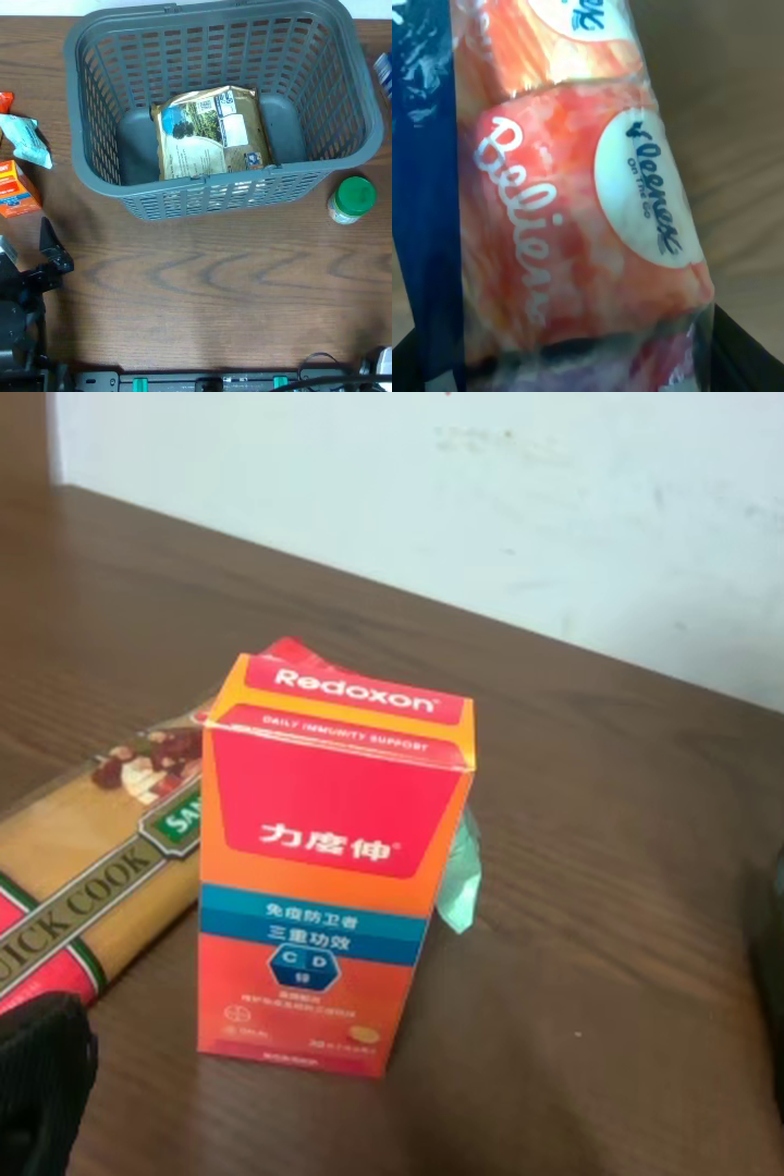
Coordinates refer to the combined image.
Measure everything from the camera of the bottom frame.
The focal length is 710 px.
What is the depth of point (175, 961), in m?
0.28
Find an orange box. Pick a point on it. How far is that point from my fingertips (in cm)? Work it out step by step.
Where the fingertips would meet: pixel (426, 1035), depth ≈ 9.5 cm
Orange box: pixel (332, 863), depth ≈ 19.7 cm
Ahead = object depth − fingertip depth = 19.7 − 9.5 = 10.2 cm
Right of the fingertips ≈ -2.7 cm
Down from the fingertips ≈ -1.2 cm
Straight-line distance = √(ahead² + right² + down²) = √(10.2² + (-2.7)² + (-1.2)²) = 10.6 cm
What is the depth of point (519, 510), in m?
0.57
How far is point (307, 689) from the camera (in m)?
0.19
